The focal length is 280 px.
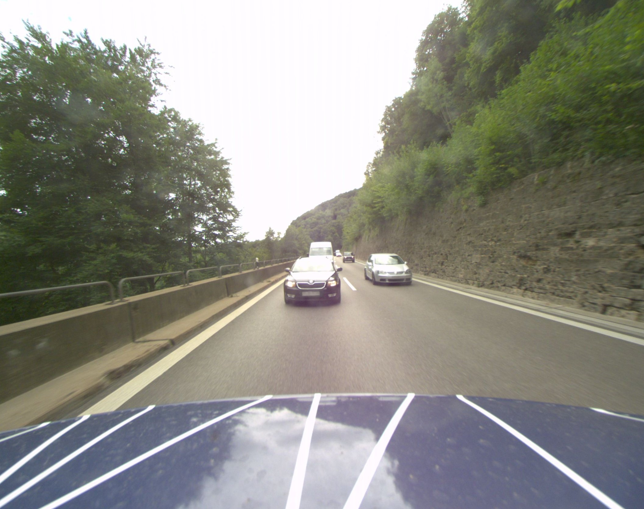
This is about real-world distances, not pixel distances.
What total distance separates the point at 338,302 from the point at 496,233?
642 centimetres

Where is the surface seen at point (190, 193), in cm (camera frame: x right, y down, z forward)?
(-1153, -535, 2411)

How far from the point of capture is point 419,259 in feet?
58.3

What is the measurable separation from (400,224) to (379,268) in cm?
1155

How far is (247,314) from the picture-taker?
794 centimetres

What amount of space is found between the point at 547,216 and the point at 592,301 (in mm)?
2908

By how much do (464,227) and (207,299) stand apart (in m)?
11.3

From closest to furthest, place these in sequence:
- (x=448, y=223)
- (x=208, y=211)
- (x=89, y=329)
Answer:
(x=89, y=329)
(x=448, y=223)
(x=208, y=211)

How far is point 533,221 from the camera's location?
8.55 m

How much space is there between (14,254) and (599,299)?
2577 centimetres

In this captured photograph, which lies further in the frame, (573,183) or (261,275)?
(261,275)

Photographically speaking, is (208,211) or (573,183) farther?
(208,211)

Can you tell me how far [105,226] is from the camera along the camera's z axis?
18392mm

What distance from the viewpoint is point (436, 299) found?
353 inches

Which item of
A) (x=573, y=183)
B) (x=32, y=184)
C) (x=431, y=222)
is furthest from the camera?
(x=32, y=184)

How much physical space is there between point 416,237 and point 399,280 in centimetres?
590

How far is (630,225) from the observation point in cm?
580

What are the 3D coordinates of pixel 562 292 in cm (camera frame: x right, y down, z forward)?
(601, 95, 700)

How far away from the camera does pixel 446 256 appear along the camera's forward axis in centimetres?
1402

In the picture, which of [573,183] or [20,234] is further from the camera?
[20,234]

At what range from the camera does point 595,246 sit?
644 centimetres

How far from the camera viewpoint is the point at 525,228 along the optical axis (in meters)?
8.81

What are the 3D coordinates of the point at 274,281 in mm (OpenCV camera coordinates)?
(-2762, 1559, 16040)
